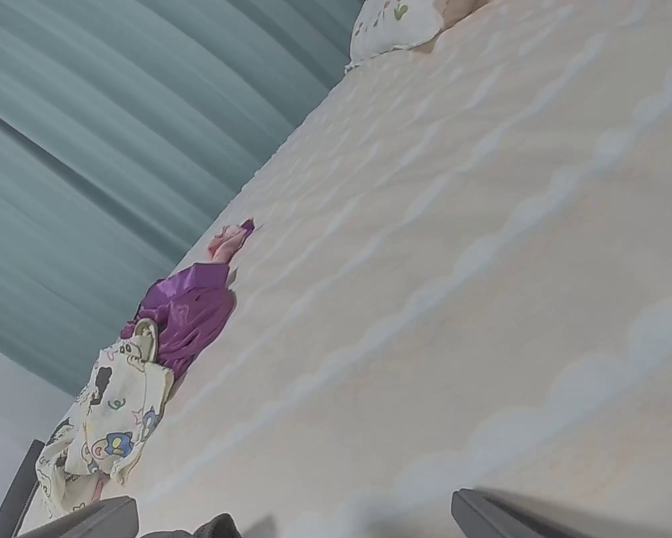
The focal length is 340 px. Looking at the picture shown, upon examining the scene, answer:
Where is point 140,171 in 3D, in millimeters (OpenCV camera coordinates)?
(-903, -489, 1468)

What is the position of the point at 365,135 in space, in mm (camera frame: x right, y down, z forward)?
(38, -163, 419)

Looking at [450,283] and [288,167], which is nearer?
[450,283]

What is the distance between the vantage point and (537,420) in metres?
0.089

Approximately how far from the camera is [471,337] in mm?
128

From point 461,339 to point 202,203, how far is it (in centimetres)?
164.5

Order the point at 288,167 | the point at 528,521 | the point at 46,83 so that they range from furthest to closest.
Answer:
the point at 46,83 > the point at 288,167 > the point at 528,521

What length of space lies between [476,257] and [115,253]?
193.6cm

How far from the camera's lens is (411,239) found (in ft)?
0.657

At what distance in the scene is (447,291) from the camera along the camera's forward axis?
153mm

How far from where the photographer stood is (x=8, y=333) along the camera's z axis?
1.795 meters

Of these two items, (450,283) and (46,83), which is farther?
(46,83)

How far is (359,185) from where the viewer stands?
31.8 centimetres

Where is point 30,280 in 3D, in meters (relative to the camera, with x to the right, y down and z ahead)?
(-1.861, -0.004, 1.634)

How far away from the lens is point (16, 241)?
150.4cm

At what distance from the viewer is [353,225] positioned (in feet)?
0.894

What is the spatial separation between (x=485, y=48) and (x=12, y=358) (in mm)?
3195

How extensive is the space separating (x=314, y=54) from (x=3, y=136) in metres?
1.566

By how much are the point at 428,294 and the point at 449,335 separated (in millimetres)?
28

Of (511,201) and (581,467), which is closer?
(581,467)

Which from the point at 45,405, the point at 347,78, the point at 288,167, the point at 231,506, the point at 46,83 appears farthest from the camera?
the point at 45,405

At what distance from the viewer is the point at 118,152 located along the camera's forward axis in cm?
140.7

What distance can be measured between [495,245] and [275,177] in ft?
2.137
